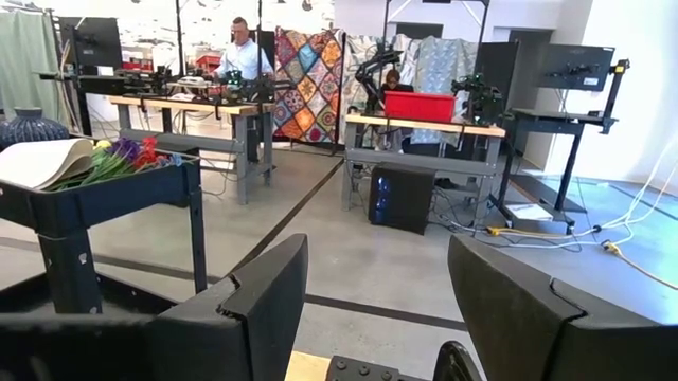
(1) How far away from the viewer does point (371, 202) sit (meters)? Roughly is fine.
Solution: 2.71 m
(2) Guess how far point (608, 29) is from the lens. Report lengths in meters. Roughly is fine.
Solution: 3.92 m
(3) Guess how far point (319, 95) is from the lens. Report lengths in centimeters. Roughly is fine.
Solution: 485 cm
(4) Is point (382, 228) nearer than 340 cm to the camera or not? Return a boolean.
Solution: true
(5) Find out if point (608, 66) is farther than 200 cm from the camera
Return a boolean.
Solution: true
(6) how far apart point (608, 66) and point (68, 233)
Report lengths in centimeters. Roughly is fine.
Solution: 322 cm
